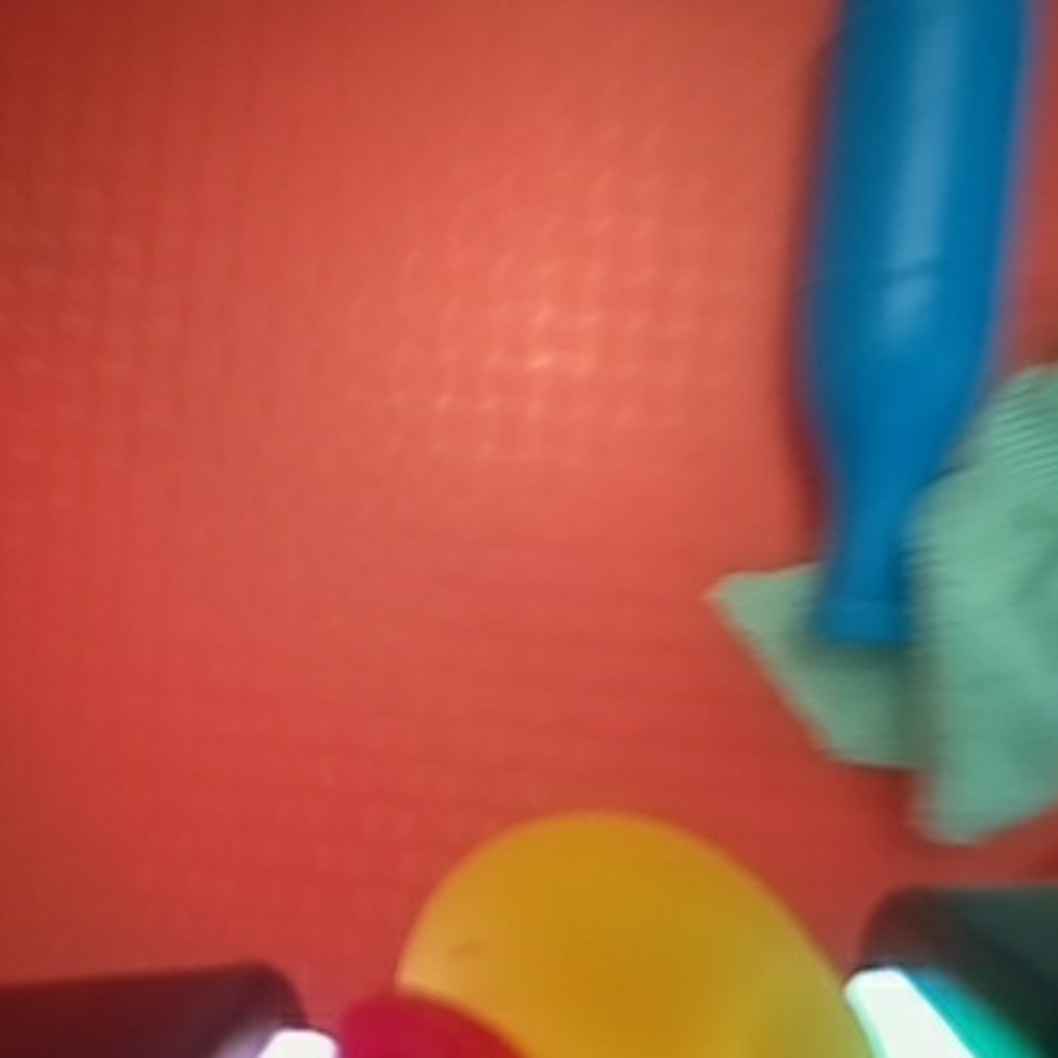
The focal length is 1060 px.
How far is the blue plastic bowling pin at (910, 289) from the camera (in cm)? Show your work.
True size ~ 3.1 cm
Edges: (808, 278), (999, 300)
Apparent size = sqrt((999 - 808)**2 + (300 - 278)**2) = 192 px
Depth = focal length * true size / apparent size = 1060 * 3.1 / 192 = 17.1 cm
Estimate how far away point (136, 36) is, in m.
0.19
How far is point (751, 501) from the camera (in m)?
0.20
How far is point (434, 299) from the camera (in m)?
0.19
